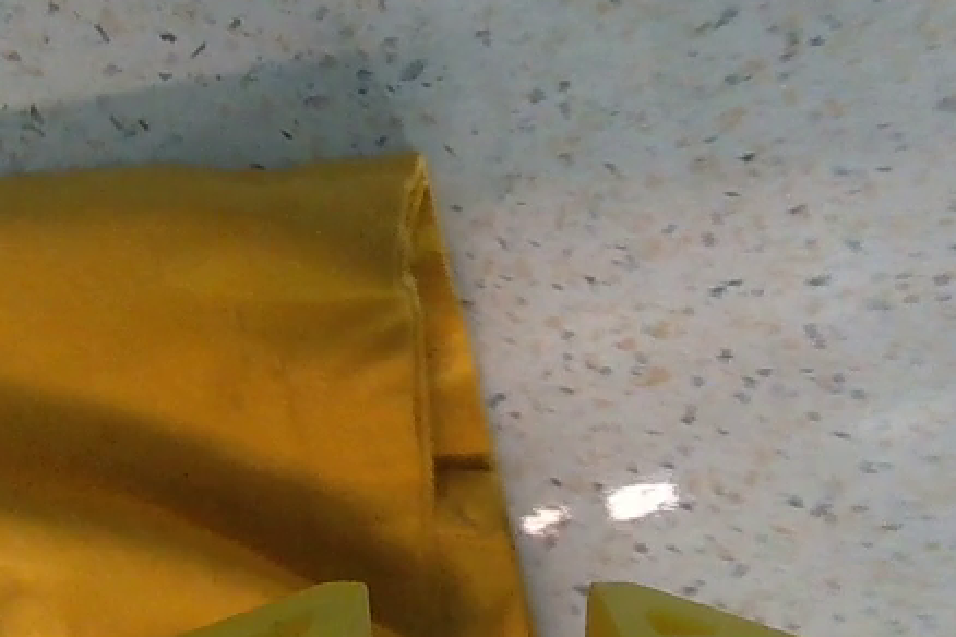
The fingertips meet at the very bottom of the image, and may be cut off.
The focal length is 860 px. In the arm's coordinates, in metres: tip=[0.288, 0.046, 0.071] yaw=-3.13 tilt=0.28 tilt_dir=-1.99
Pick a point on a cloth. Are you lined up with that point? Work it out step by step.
Cloth: pixel (92, 387)
Where the gripper would land: (441, 457)
Error right in the picture: about -0.055 m
Error up in the picture: about 0.013 m
Picture right, in the arm's axes = (cos(yaw), sin(yaw)) = (cos(-3.13), sin(-3.13)) = (-1.000, -0.012)
Picture up, in the arm's axes = (-sin(yaw), cos(yaw)) = (0.012, -1.000)
Move = error right * picture right + error up * picture up = -0.055 * (-1.000, -0.012) + 0.013 * (0.012, -1.000) = (0.055, -0.012) m
Goal = tip + move = (0.288, 0.046) + (0.055, -0.012) = (0.343, 0.034) m
Distance to move = sqrt(0.055^2 + (-0.012)^2) = 0.056 m
Lined up (within 0.02 m)? 0.056 >= 0.02, so no
